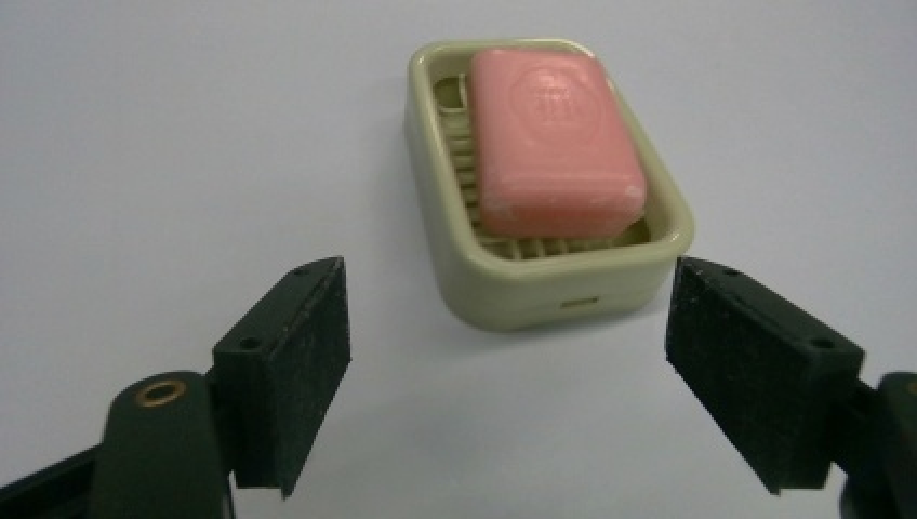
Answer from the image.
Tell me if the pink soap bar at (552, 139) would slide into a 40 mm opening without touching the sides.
No
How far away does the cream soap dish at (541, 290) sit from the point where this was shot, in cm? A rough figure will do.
15 cm
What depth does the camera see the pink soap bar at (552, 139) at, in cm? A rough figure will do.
15 cm
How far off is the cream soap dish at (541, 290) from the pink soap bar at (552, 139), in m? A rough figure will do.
0.05 m
